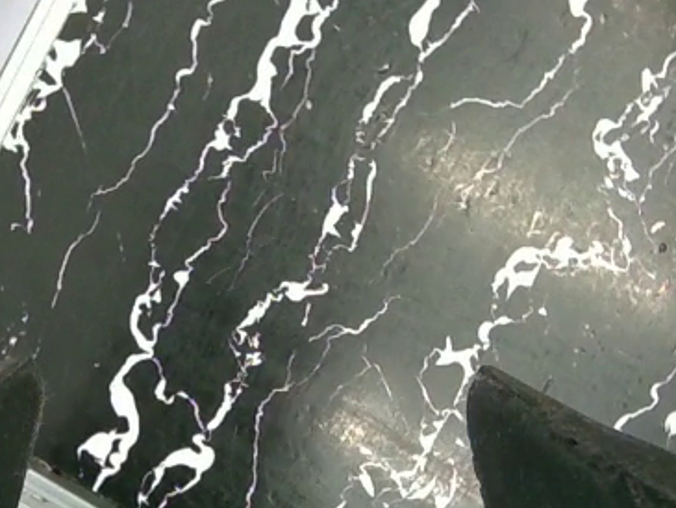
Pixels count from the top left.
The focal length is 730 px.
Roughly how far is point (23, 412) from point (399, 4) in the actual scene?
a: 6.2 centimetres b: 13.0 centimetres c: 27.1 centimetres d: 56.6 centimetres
c: 27.1 centimetres
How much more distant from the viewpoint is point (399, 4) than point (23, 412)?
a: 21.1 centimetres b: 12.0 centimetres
a: 21.1 centimetres
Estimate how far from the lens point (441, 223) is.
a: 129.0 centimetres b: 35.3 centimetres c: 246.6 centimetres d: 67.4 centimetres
b: 35.3 centimetres
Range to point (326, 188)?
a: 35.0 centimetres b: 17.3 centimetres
a: 35.0 centimetres
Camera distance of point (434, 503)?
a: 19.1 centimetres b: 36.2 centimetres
b: 36.2 centimetres
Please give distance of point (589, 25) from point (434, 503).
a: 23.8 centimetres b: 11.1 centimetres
a: 23.8 centimetres
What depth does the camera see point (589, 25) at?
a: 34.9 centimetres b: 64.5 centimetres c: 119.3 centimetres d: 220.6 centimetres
a: 34.9 centimetres
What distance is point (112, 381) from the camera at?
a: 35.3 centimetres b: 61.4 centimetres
a: 35.3 centimetres
